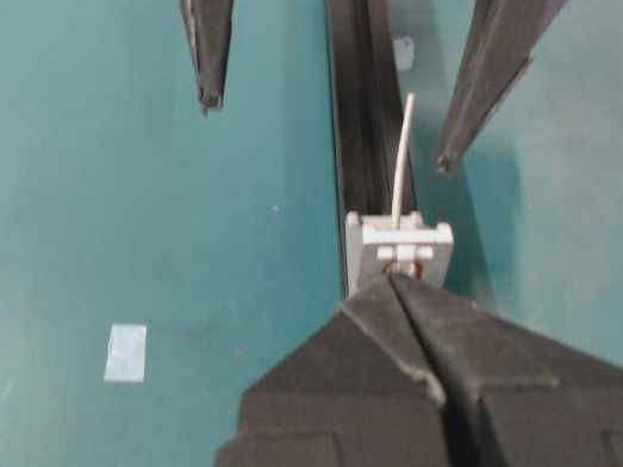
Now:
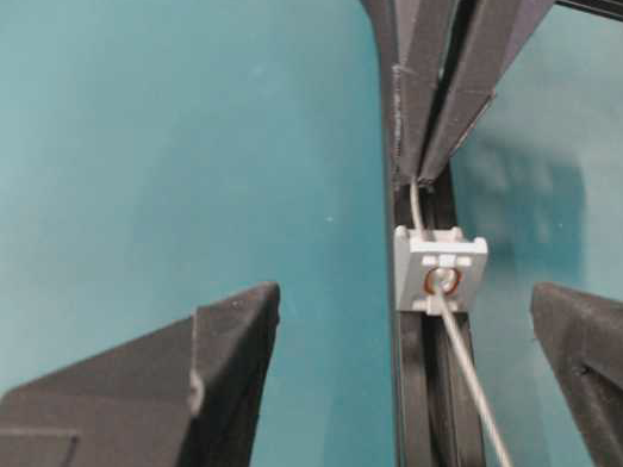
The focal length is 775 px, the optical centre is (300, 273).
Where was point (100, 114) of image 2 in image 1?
[14, 97]
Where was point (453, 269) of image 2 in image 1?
[413, 262]
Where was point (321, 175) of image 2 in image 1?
[264, 159]
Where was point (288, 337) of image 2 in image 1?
[230, 343]
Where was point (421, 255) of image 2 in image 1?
[375, 247]
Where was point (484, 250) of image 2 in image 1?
[448, 239]
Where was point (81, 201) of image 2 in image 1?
out of view
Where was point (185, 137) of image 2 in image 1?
[111, 120]
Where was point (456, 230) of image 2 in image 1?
[416, 215]
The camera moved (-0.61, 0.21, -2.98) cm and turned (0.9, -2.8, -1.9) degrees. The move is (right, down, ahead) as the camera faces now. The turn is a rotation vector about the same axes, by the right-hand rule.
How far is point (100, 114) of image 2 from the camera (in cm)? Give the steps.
Same point in image 1: (14, 97)
Lens distortion: small
With the camera's turn undone = (14, 97) rotated by (-0.9, 2.8, 1.9) degrees = (63, 104)
Disparity in x = 63 - 100 = -37 px
Pixels from centre = 63 - 300 = -237 px
Depth = (focal length * move right - pixels from centre * move ahead) / disparity = (775 * (-0.61) - (-237) * (-2.98)) / (-37) = (-472.75 - 706.26) / (-37) = -1179.01 / (-37) = 31.9 cm
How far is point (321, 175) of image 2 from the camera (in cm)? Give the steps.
Same point in image 1: (264, 159)
Lens distortion: small
With the camera's turn undone = (264, 159) rotated by (-0.9, 2.8, 1.9) degrees = (306, 171)
Disparity in x = 306 - 321 = -15 px
Pixels from centre = 306 - 300 = 6 px
Depth = (focal length * move right - pixels from centre * move ahead) / disparity = (775 * (-0.61) - 6 * (-2.98)) / (-15) = (-472.75 - (-17.88)) / (-15) = -454.87 / (-15) = 30.3 cm
